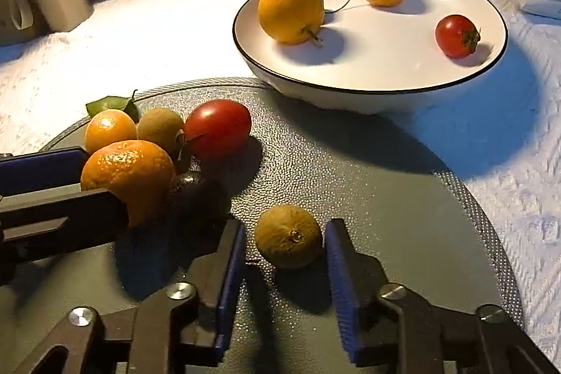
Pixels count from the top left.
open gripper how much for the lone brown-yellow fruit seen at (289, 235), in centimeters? 2.4 centimeters
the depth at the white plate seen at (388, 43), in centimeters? 20.6 centimeters
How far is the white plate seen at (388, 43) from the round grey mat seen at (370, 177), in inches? 4.1 inches
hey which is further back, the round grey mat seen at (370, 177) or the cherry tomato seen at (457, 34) the cherry tomato
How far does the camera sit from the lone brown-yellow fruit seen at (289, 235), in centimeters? 11.1 centimeters
